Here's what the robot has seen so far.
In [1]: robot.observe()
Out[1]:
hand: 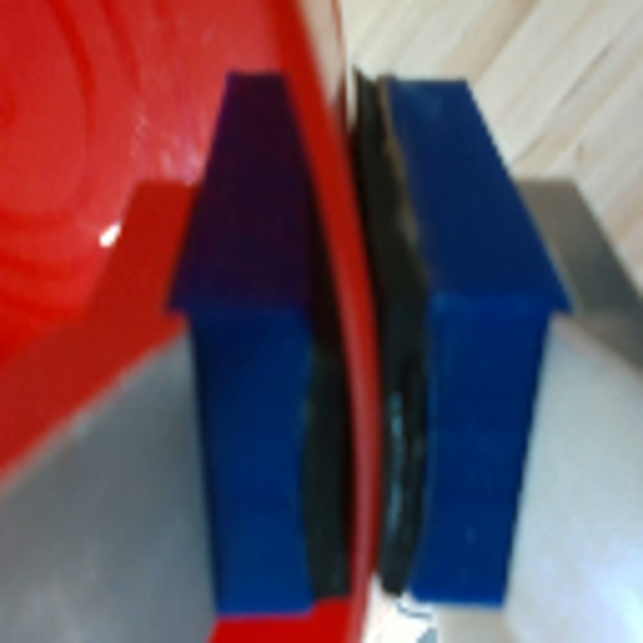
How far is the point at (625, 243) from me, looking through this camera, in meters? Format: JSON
{"answer_m": 0.647}
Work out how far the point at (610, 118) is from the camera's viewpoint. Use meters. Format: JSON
{"answer_m": 0.608}
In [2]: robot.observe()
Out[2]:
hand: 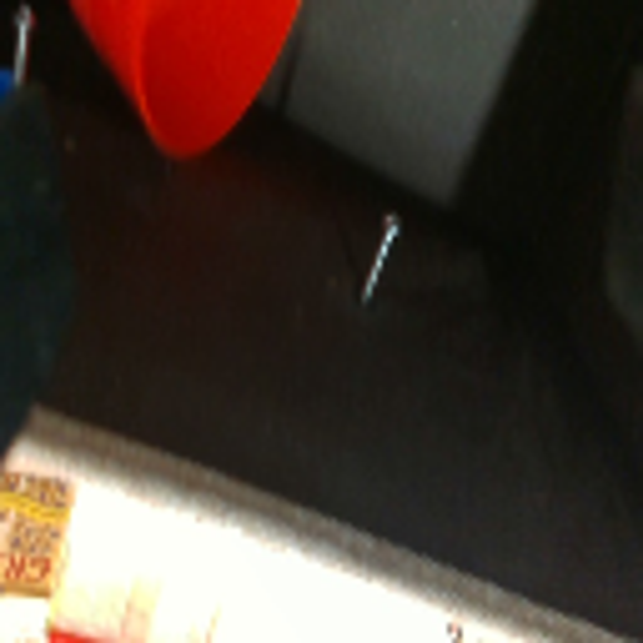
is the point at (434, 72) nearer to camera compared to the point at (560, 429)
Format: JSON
{"answer": false}
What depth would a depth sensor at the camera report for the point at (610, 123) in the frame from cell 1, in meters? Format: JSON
{"answer_m": 0.609}
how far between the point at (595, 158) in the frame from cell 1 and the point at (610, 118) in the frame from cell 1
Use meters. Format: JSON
{"answer_m": 0.031}
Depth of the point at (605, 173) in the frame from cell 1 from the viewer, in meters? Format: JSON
{"answer_m": 0.624}
